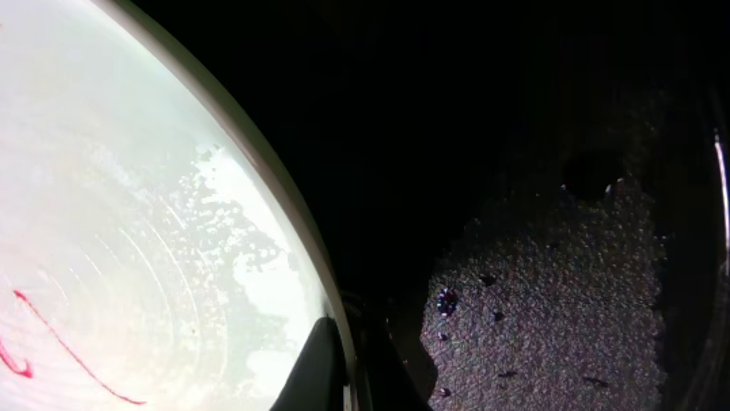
The surface at <558, 305> — depth? [centimetres]
Answer: 9.6
The surface at <232, 326> — depth? [centimetres]
Answer: 10.8
The surface at <224, 236> — depth? [centimetres]
Answer: 9.6
The surface at <521, 232> — depth? [centimetres]
Answer: 8.6
The surface at <83, 185> — depth? [centimetres]
Answer: 9.4
The surface at <156, 347> — depth? [centimetres]
Answer: 11.7
What is the distance between the camera and the surface at <80, 0>? [centimetres]
Answer: 7.0
What's the straight distance from the surface at <224, 236> over to the surface at <521, 232>? [centimetres]
Answer: 6.2
